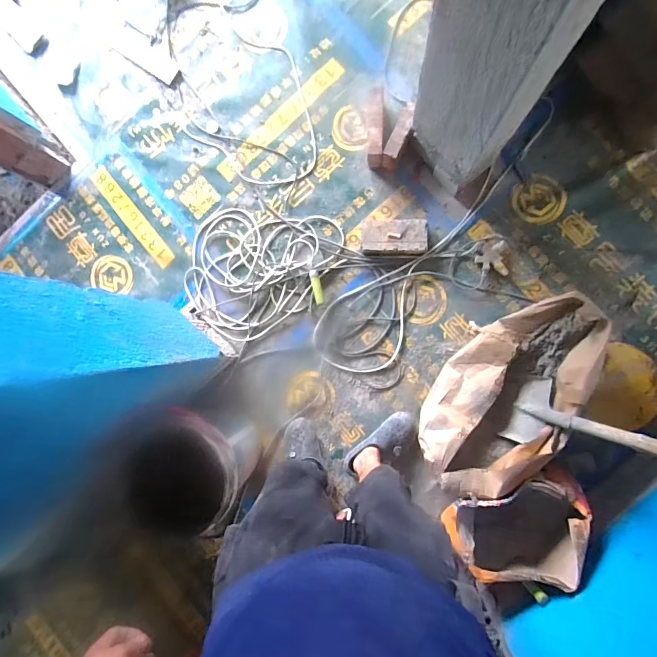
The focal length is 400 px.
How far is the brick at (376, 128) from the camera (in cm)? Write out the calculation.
Edge pixels: (376, 87), (373, 170)
Real size: about 26.6 cm
Size in the image = sqrt((376 - 373)^2 + (170 - 87)^2) = 83 px
Distance = focal length * real size / size in the image = 400 * 26.6 / 83 = 128.2 cm
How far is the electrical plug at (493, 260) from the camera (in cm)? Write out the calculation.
Edge pixels: (501, 239), (501, 276)
Real size: about 11.8 cm
Size in the image = 276 - 239 = 37 px
Distance = focal length * real size / size in the image = 400 * 11.8 / 37 = 127.6 cm
